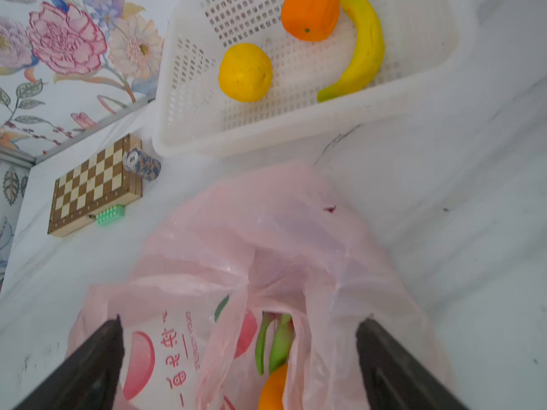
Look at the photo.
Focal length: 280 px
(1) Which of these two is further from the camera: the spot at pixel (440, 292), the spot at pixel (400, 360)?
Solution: The spot at pixel (440, 292) is further.
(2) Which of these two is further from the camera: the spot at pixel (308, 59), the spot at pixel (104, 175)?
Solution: The spot at pixel (104, 175) is further.
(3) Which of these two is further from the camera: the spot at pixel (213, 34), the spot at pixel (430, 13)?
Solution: The spot at pixel (213, 34) is further.
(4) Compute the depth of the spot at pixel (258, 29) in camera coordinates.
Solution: 44.3cm or so.
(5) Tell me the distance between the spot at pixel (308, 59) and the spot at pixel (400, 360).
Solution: Around 40.2cm.
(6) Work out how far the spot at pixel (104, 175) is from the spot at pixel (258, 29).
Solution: It's about 37.6cm.
